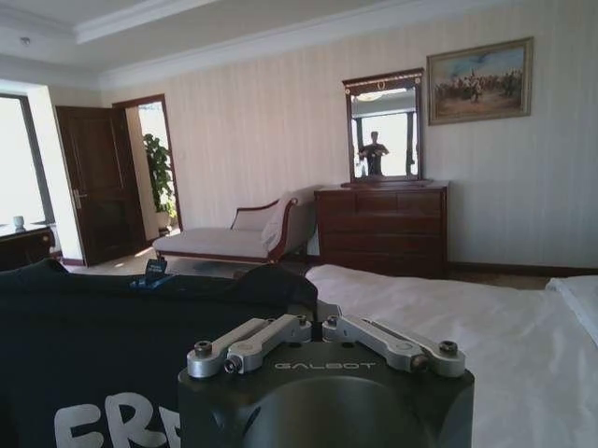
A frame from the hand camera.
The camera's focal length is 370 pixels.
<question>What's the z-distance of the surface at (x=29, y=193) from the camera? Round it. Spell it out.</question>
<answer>Four hundred sixty-six centimetres.</answer>
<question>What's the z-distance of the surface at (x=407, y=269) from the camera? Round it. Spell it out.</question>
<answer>Three hundred twenty-one centimetres.</answer>
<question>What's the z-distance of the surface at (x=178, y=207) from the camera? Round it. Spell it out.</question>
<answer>Four hundred seventy-six centimetres.</answer>
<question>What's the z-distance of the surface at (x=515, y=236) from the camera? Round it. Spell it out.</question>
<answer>Three hundred twenty-three centimetres.</answer>
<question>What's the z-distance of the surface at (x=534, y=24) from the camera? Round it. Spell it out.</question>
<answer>Two hundred eighty-six centimetres.</answer>
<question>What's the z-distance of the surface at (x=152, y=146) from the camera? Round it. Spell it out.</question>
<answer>Five hundred twenty-eight centimetres.</answer>
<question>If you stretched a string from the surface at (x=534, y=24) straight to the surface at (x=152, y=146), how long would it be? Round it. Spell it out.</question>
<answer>Four hundred sixty-five centimetres.</answer>
